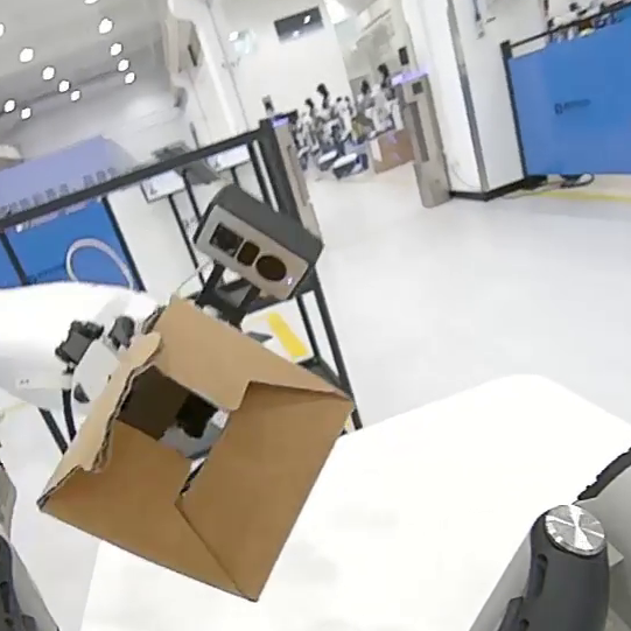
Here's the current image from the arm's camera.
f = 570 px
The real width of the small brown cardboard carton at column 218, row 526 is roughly 0.08m.
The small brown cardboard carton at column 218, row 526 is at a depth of 0.20m.
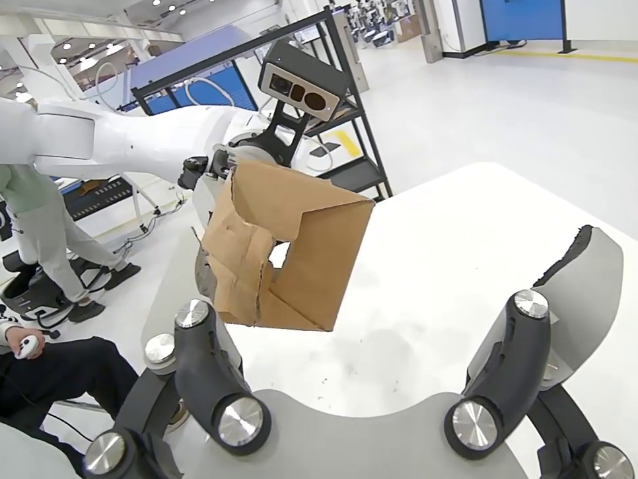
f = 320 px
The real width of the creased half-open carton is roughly 0.08m.
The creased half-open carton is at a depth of 0.17m.
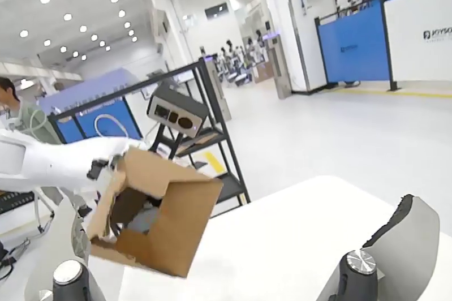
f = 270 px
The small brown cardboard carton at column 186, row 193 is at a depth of 0.22m.
